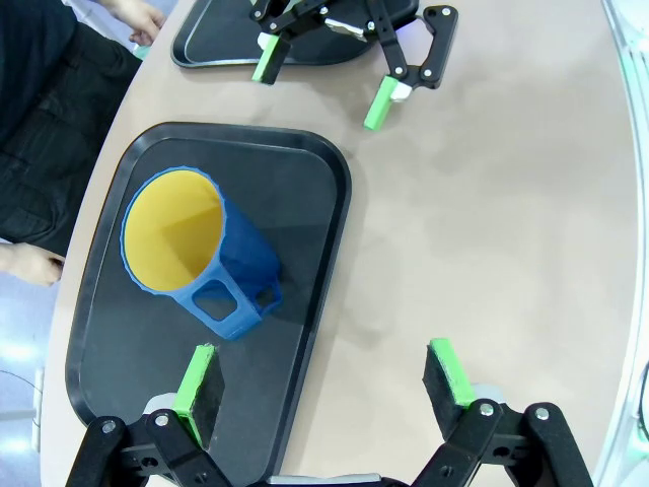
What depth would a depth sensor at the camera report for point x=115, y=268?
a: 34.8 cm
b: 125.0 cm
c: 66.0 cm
a
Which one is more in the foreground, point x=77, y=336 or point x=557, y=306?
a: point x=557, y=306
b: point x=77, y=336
a
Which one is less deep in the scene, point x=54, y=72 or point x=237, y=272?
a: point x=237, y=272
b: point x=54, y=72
a
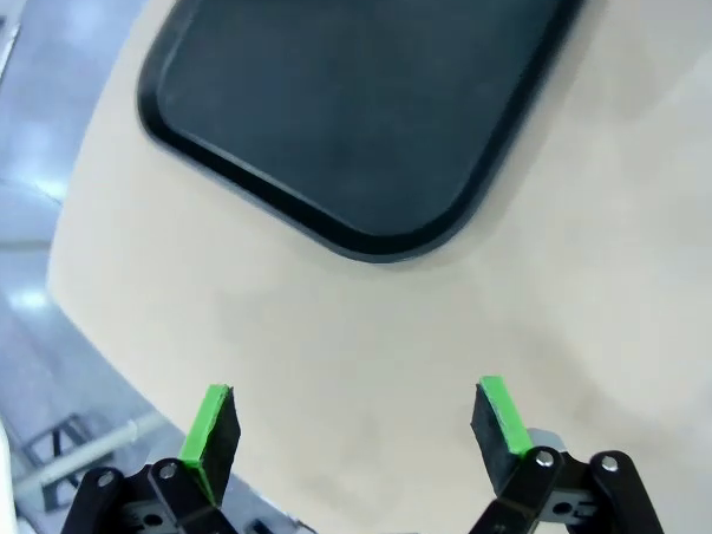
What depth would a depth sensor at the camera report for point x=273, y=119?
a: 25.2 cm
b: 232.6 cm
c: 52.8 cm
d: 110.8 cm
a
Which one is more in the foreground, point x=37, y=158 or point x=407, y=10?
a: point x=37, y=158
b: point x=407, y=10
b
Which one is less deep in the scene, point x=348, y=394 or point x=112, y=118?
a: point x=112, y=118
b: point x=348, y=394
b
